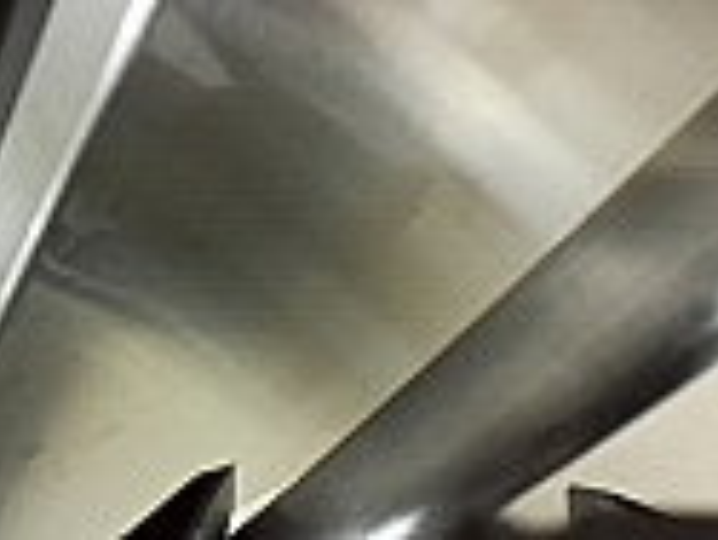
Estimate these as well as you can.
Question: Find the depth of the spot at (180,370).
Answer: That's 19.7 cm.

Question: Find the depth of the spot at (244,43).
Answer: That's 11.0 cm.

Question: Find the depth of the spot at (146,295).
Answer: That's 16.0 cm.

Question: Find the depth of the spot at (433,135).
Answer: That's 14.4 cm.

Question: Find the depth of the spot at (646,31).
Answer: That's 13.6 cm.

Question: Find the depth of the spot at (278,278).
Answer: That's 17.2 cm.

